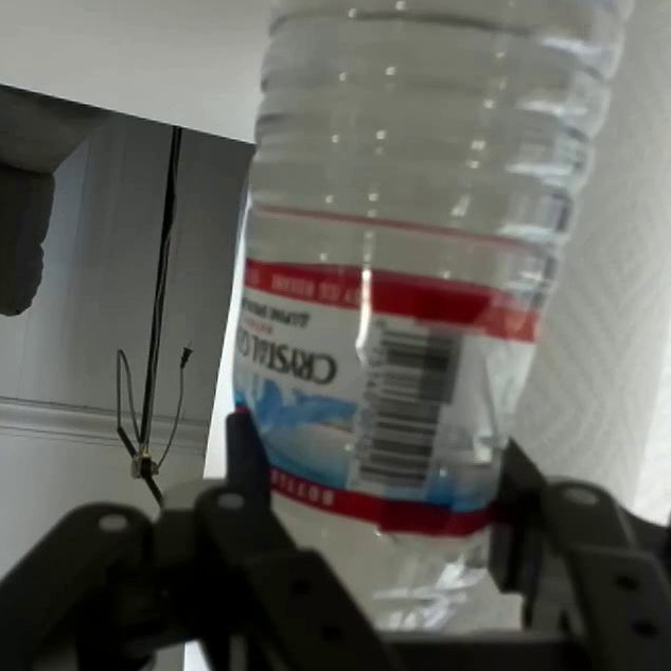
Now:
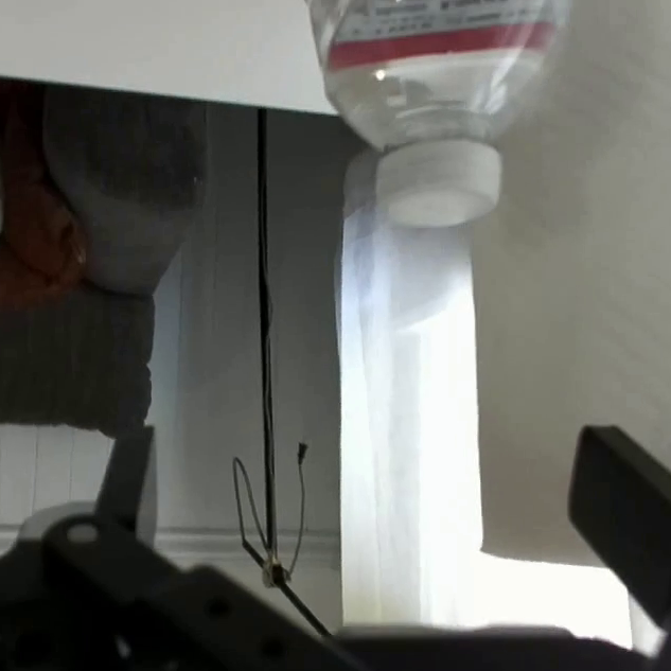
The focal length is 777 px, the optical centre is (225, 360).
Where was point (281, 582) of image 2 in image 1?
[148, 475]
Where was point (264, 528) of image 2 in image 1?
[139, 418]
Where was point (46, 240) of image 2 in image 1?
out of view
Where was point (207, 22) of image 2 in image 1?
[98, 58]
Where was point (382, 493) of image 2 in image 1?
hidden
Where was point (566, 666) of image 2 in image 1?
on the gripper
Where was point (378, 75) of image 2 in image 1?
moved
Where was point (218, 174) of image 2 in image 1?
hidden
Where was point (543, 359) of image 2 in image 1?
hidden
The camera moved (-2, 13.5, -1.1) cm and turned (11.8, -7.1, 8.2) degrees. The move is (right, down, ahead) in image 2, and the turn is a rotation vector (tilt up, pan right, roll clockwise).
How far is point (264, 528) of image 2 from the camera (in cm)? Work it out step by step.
Same point in image 1: (139, 418)
Lens distortion: small
Without the rotation = (139, 418) rotated by (-11.8, 7.1, -8.2) degrees = (255, 588)
Disparity in y = 588 − 528 = 60 px
Pixels from centre = 588 − 360 = 228 px
Depth = (focal length × move down − pixels from centre × move ahead) ÷ disparity = (777 × 13.5 − 228 × (-1.1)) ÷ 60 = (10489.5 − (-250.8)) ÷ 60 = 10740.3 ÷ 60 = 179.0 cm
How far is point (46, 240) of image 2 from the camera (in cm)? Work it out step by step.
Same point in image 1: out of view, so can't triangulate
Depth by eye ≈ 127.1 cm
